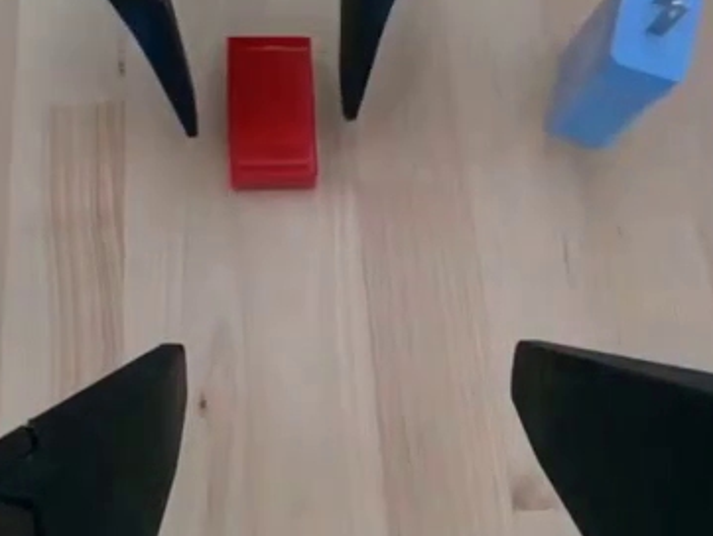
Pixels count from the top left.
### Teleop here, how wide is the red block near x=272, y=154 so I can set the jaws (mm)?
Around 34 millimeters, I'd say.

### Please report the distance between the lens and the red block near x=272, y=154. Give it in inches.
That's 9.8 inches.

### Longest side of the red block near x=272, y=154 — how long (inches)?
Probably 2.5 inches.

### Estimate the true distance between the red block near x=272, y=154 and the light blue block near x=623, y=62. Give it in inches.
Approximately 5.1 inches.

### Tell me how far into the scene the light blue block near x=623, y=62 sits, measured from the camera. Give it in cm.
Close to 22.2 centimeters.

